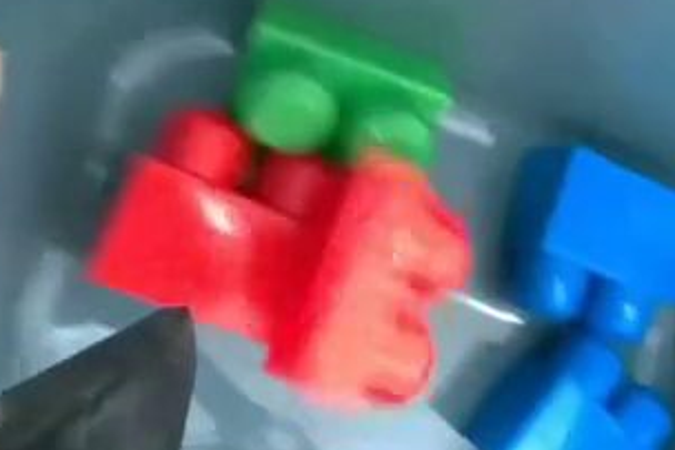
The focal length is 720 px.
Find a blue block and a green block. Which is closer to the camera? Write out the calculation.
Blue block: pixel (589, 315), depth ~ 26.2 cm
Green block: pixel (338, 76), depth ~ 21.9 cm
Compare the depths: 21.9 < 26.2
Closer: green block
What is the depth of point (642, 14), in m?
0.17
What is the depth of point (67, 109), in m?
0.19
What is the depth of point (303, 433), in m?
0.25
